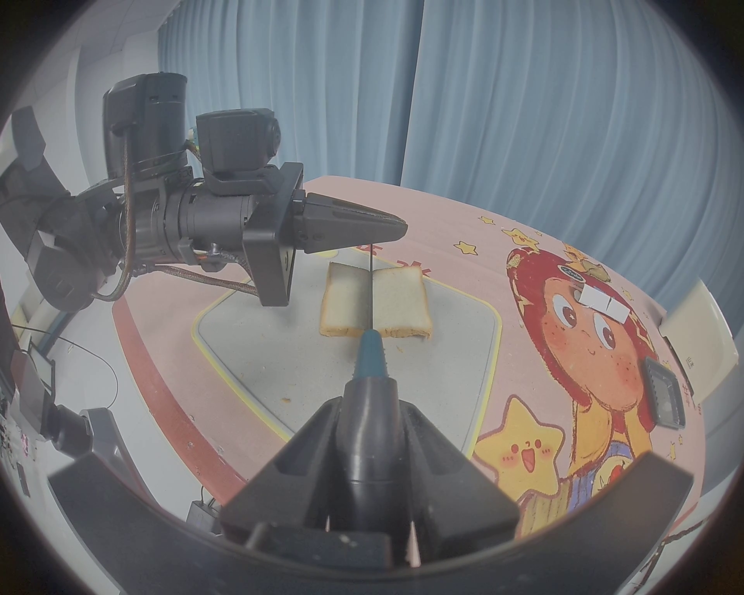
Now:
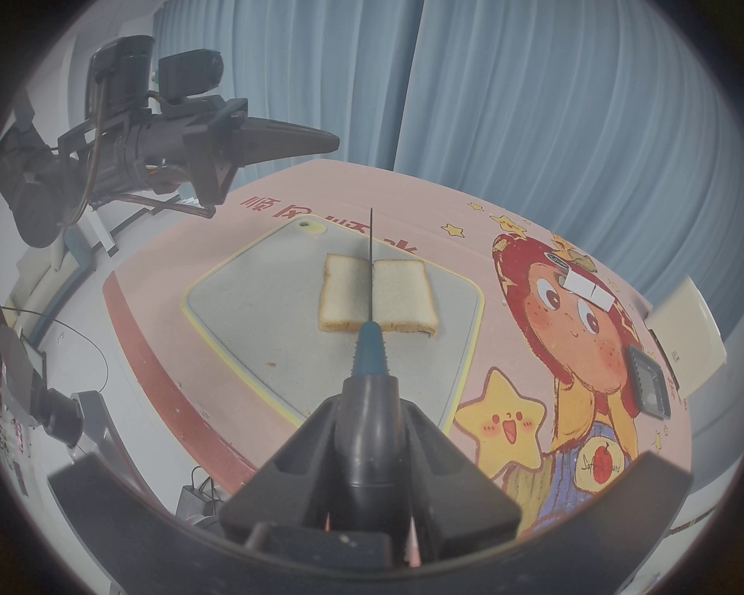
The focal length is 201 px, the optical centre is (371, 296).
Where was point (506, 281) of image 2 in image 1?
[522, 301]
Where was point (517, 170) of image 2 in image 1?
[524, 178]
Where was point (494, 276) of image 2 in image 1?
[510, 296]
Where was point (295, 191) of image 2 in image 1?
hidden
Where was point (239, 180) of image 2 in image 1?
hidden
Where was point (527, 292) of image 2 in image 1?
[544, 311]
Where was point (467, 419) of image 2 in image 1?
[486, 451]
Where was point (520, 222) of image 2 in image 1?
[532, 234]
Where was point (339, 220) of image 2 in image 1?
hidden
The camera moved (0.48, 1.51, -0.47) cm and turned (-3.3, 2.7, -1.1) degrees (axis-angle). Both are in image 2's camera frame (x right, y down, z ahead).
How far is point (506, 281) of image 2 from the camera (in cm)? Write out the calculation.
Match in image 1: (522, 301)
Lens distortion: too large to triangulate
Depth ≈ 22.2 cm
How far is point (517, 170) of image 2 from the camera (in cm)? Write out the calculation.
Match in image 1: (524, 178)
Lens distortion: too large to triangulate
Depth ≈ 66.2 cm
